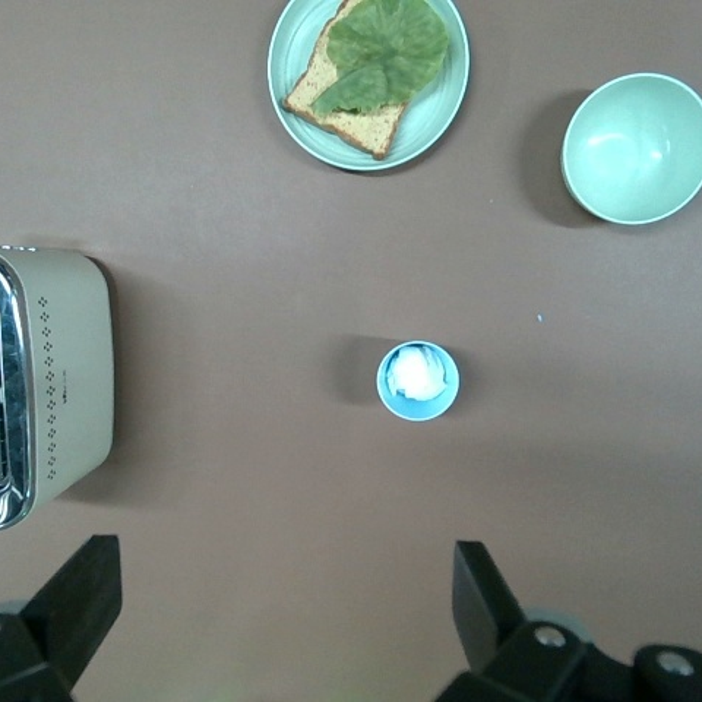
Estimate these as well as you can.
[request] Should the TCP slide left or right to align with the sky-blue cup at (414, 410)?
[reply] Right
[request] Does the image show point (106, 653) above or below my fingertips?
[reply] Below
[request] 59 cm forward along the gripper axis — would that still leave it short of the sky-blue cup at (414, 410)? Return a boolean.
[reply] False
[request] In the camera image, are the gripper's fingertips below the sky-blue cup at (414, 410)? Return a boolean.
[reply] True
